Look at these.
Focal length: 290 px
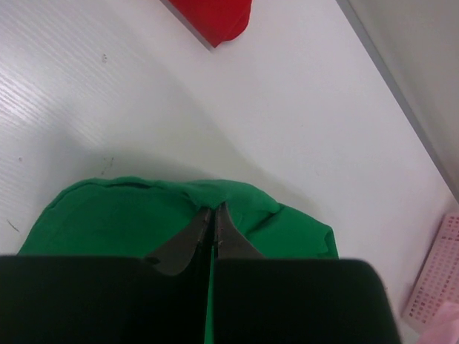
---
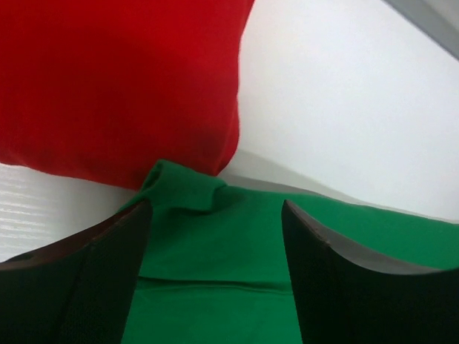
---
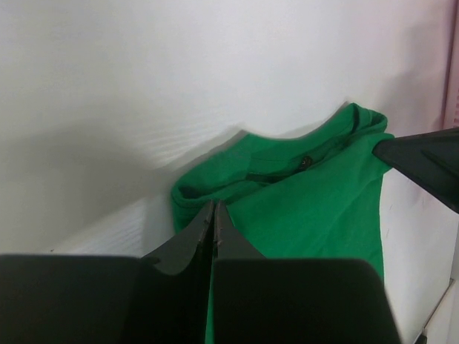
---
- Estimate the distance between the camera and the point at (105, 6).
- 122 mm.
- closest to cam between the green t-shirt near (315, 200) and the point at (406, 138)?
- The green t-shirt near (315, 200).
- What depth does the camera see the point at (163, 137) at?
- 151 mm.
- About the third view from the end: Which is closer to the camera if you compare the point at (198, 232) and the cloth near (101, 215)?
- The point at (198, 232).
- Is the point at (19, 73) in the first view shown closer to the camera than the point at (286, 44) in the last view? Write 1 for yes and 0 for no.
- 0
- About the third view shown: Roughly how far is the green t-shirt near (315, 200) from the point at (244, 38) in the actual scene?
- 113 mm.
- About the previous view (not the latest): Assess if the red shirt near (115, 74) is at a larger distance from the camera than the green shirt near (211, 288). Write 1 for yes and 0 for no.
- 0
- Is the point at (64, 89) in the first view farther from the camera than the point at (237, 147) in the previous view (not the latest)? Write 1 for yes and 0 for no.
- 1
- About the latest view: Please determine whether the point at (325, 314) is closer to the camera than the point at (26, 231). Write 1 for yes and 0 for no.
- 1
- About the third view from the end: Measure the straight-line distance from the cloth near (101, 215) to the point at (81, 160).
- 55 mm.
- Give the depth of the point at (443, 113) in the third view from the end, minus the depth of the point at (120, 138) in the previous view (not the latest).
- 414 mm.
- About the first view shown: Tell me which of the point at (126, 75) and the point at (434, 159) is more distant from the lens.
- The point at (434, 159).
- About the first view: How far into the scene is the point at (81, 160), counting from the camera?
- 267 mm.
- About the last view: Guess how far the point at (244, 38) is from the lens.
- 172 mm.
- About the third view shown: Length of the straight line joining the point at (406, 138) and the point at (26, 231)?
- 267 mm.
